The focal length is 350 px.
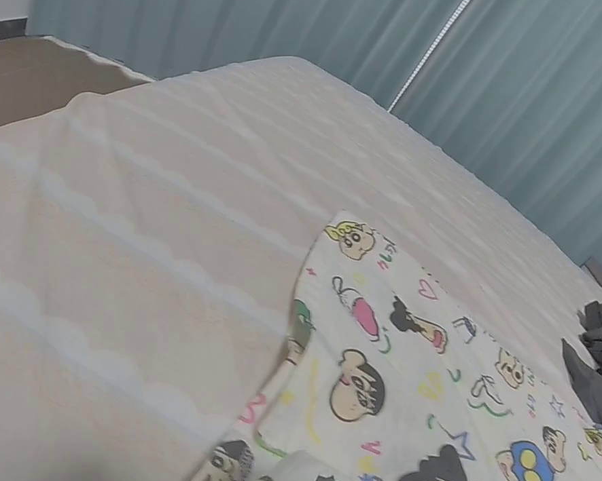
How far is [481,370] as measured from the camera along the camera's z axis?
26.3 centimetres

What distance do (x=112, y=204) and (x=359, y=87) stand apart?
1253 millimetres

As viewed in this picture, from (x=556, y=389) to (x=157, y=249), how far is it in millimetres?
421

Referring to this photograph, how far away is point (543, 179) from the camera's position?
131.7 cm

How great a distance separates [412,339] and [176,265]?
171mm

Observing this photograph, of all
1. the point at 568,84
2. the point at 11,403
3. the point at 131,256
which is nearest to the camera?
the point at 11,403

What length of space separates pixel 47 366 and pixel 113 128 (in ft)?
0.736

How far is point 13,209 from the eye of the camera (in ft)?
0.558

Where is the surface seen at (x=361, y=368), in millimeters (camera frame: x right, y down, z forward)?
(36, 76, 198)

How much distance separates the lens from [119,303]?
163mm

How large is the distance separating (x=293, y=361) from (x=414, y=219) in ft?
1.073

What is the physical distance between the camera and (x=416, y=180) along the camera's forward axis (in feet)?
1.989

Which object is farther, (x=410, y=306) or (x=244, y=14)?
(x=244, y=14)

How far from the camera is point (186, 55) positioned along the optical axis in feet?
4.503

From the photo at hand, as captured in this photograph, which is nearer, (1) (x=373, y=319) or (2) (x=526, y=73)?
(1) (x=373, y=319)

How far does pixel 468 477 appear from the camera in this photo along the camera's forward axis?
164 millimetres

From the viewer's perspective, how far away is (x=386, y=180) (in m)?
0.507

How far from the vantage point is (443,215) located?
53.5 centimetres

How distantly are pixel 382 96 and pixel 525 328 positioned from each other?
1107 millimetres

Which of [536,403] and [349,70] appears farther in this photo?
[349,70]

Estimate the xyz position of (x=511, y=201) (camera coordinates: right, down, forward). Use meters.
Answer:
(0.902, -0.193, 1.392)

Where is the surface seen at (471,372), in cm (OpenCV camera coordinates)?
(13.9, 10.4, 25.4)

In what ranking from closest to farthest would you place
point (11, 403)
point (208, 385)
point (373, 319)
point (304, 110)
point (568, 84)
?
point (11, 403)
point (208, 385)
point (373, 319)
point (304, 110)
point (568, 84)
